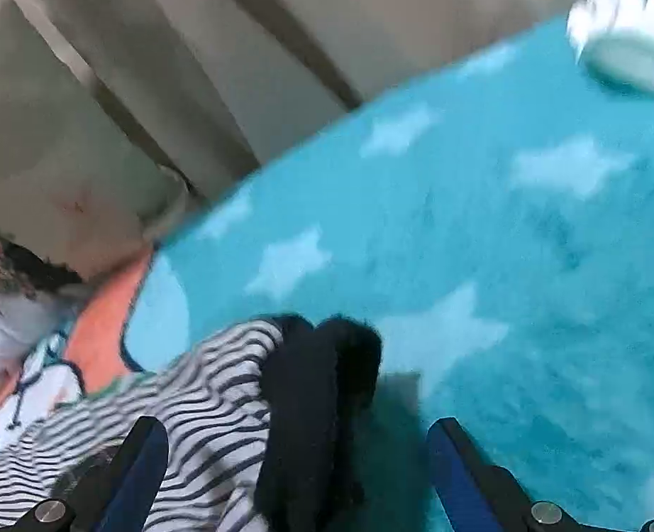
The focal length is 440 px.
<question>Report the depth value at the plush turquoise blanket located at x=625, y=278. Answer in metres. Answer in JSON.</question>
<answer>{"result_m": 0.120}</answer>
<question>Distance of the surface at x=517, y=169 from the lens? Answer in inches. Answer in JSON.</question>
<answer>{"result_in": 7.3}</answer>
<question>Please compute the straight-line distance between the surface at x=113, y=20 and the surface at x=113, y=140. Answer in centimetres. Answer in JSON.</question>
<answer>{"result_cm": 10.3}</answer>
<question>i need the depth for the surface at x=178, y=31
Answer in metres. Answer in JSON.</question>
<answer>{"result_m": 0.293}</answer>
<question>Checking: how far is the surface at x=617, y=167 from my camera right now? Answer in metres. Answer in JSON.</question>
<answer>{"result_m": 0.152}</answer>
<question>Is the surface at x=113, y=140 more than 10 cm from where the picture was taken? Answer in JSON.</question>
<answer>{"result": true}</answer>
